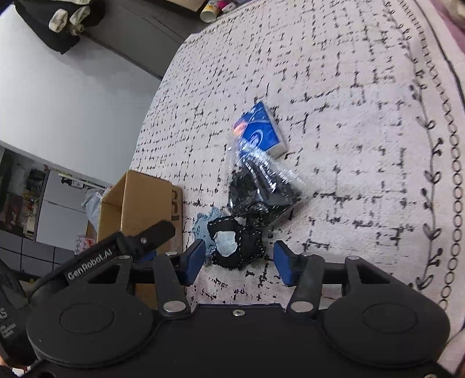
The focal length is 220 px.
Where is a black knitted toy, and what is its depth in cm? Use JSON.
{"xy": [235, 246], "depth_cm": 20.2}
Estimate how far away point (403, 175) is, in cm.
13.7
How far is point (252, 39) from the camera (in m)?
0.336
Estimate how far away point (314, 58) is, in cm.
22.1
